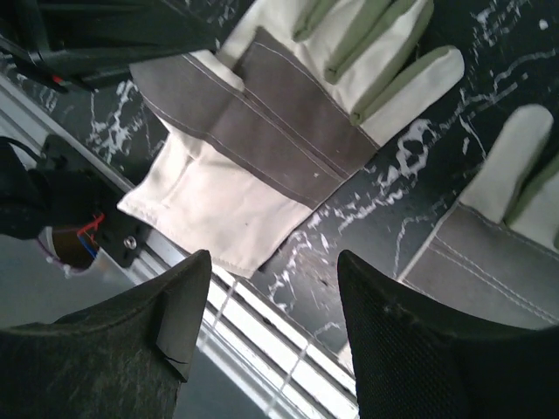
Tell me which of the point at (256, 324) and the point at (49, 159) is more distant from the lens.
The point at (49, 159).
Okay, how far behind the point at (335, 139) does the point at (258, 356) sit (mm)? A rough figure will do.
Approximately 71 mm.
How far back from the lens is the point at (463, 216) (mm)? A rough figure will do.
Approximately 238 mm.
Distance, the point at (258, 356) to the point at (49, 159) (mm)? A rough figure will do.
Approximately 352 mm.
Of the point at (118, 169) and the point at (144, 369), which sits deeper in the scene?
The point at (118, 169).
